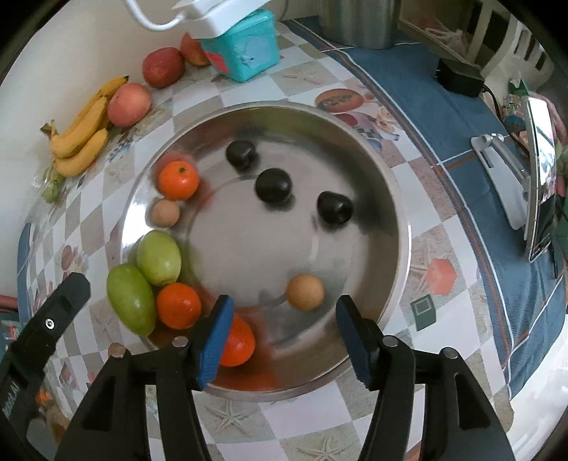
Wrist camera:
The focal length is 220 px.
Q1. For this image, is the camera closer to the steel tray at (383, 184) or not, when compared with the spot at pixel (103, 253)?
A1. Yes

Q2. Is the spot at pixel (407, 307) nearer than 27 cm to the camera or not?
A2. Yes

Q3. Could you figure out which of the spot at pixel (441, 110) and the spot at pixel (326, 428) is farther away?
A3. The spot at pixel (441, 110).

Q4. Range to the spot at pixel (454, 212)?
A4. Roughly 14.5 cm from the viewpoint.

